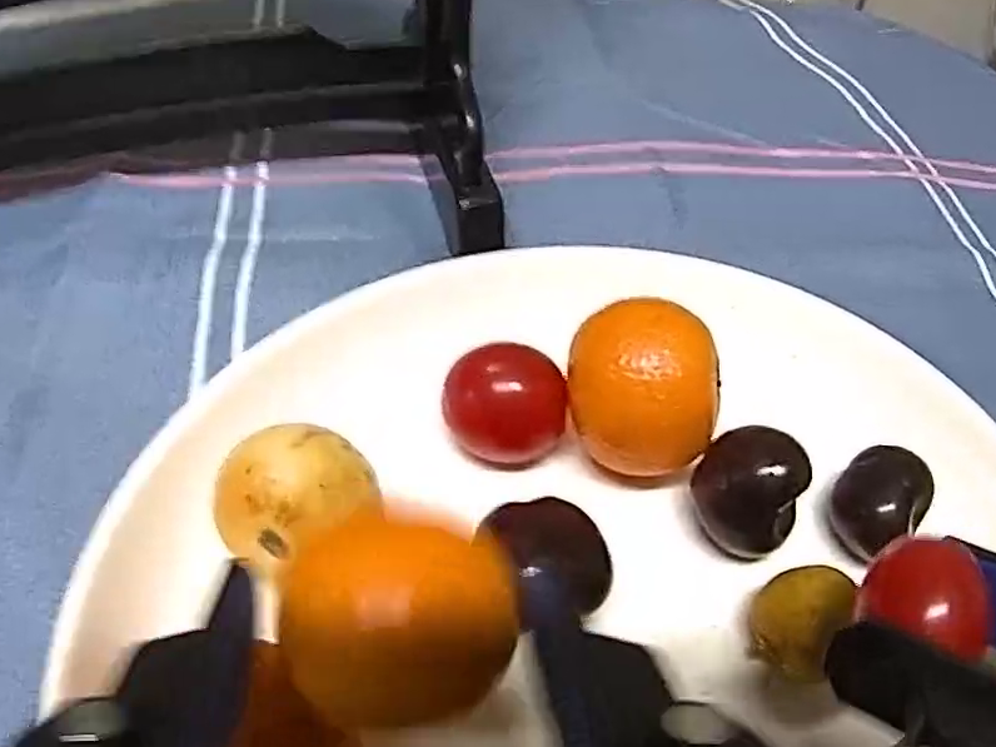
- In camera depth, does carrying the orange tangerine to the white plate located at (944, 397) take it farther from the lens or closer to the lens?
- farther
- Along the horizontal axis of the image, is the white plate located at (944, 397) left or right of the orange tangerine?
- right
- To place the white plate located at (944, 397) at the orange tangerine, would a person move it down or up in the picture?
- down
- Would the gripper, opening to 8.4cm, be wide enough for the orange tangerine? Answer yes or no.
- yes
